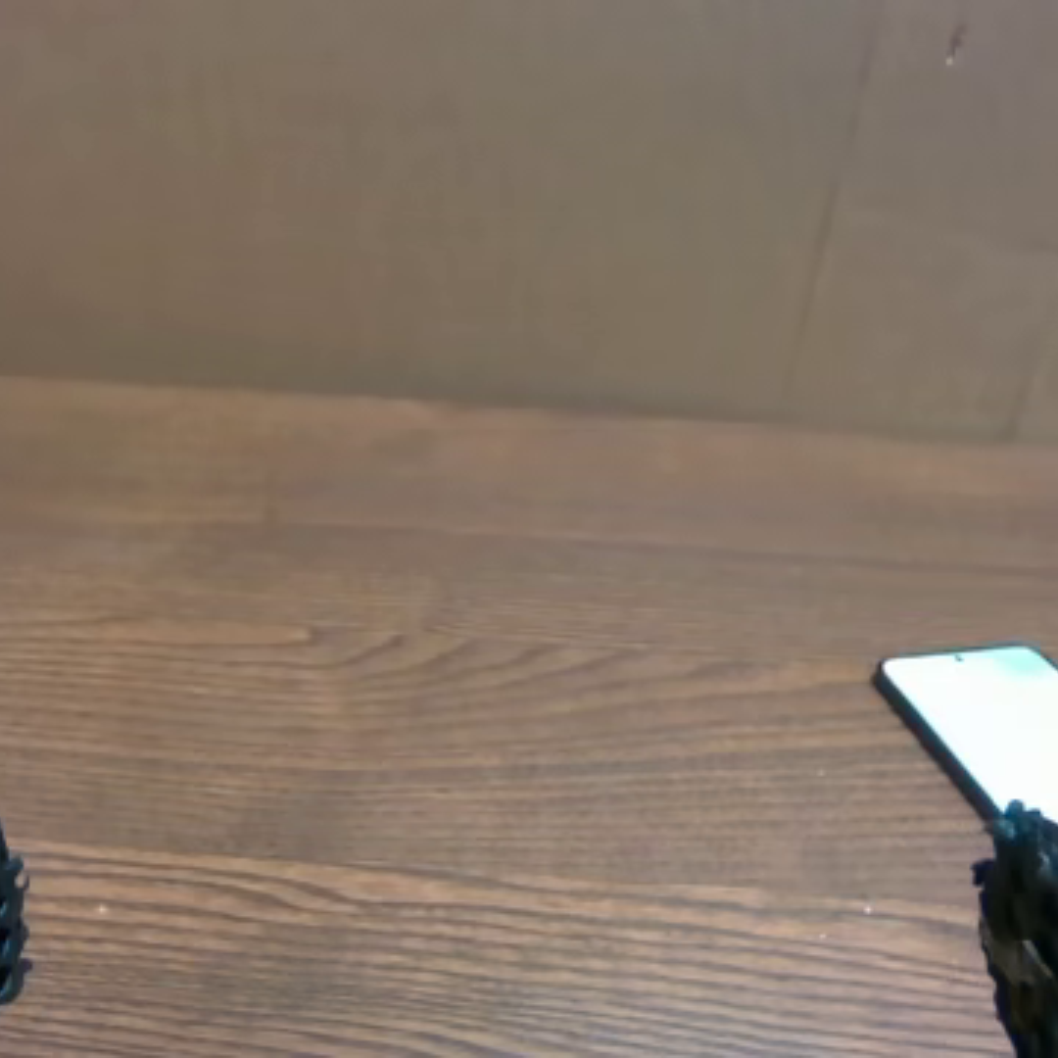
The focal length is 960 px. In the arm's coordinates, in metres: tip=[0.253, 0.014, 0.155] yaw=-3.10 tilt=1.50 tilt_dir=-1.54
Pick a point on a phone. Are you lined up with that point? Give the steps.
Phone: at (1035, 747)
Going straight down, the gripper lands: below the image
Gap right in the image ≈ 0.213 m
Gap up in the image ≈ 0.194 m
Image right, in the arm's axes = (cos(yaw), sin(yaw)) = (cos(-3.10), sin(-3.10)) = (-0.999, -0.042)
Image up, in the arm's axes = (-sin(yaw), cos(yaw)) = (0.042, -0.999)
Move = gap right × image right + gap up × image up = 0.213 × (-0.999, -0.042) + 0.194 × (0.042, -0.999) = (-0.205, -0.203) m
Target = tip + move = (0.253, 0.014) + (-0.205, -0.203) = (0.048, -0.189) m
Distance to move = √((-0.205)² + (-0.203)²) = 0.289 m
Lined up (within 0.02 m)? 0.289 ≥ 0.02, so no
